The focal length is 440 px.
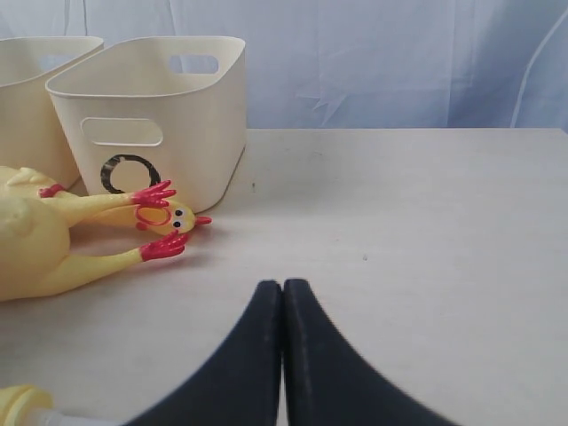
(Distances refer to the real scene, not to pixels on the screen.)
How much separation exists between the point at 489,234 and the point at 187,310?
1.020 feet

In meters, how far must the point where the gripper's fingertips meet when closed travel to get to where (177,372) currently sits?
0.241

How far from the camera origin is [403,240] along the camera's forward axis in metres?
0.452

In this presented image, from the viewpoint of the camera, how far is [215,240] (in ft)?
1.508

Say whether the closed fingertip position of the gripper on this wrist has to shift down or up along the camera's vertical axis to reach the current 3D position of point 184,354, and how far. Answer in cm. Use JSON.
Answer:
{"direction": "down", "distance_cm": 9.2}

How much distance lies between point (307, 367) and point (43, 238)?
348 mm

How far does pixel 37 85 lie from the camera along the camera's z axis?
18.63 inches

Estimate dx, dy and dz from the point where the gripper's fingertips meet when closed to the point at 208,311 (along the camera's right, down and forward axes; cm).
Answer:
(-6.3, 6.9, 25.5)

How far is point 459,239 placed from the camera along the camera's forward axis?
45.1cm

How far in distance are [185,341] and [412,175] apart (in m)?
0.355

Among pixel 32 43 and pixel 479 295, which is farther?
pixel 32 43

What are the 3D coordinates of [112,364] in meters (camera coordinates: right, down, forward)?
(-0.128, 0.129, 0.333)

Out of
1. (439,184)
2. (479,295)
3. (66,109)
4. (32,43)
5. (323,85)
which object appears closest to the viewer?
(479,295)

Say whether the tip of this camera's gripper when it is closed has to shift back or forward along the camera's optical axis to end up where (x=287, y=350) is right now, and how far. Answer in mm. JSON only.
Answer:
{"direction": "back", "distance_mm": 24}

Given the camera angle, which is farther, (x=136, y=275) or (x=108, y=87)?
(x=108, y=87)

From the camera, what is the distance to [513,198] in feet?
1.682

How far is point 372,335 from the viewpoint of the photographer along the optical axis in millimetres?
350

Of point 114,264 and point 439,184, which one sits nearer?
point 114,264

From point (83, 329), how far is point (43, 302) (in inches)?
2.25

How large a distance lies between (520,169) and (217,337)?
447 millimetres

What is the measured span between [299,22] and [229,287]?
1.634 ft

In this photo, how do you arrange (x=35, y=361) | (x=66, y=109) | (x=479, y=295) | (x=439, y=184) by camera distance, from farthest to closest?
1. (x=439, y=184)
2. (x=66, y=109)
3. (x=479, y=295)
4. (x=35, y=361)

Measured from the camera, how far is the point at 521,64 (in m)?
0.721

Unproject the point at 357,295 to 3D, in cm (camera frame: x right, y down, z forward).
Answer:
(6.6, 8.9, 38.7)

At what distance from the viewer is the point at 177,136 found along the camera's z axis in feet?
1.441

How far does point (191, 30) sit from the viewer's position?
759 millimetres

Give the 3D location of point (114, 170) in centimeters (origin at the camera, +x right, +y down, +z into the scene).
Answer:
(-17.6, -2.4, 45.9)
